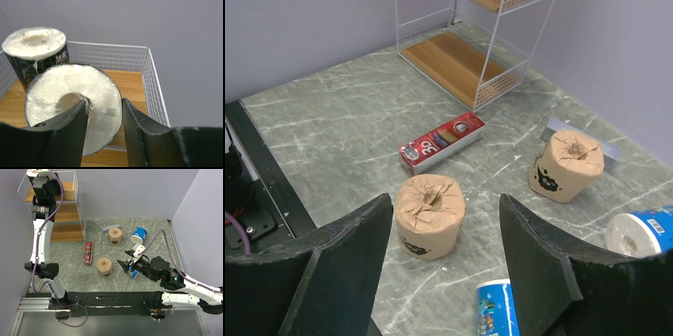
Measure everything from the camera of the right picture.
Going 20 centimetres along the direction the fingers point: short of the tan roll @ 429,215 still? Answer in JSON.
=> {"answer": false}
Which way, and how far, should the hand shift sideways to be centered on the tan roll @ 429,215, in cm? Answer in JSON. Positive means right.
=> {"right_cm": -3.0}
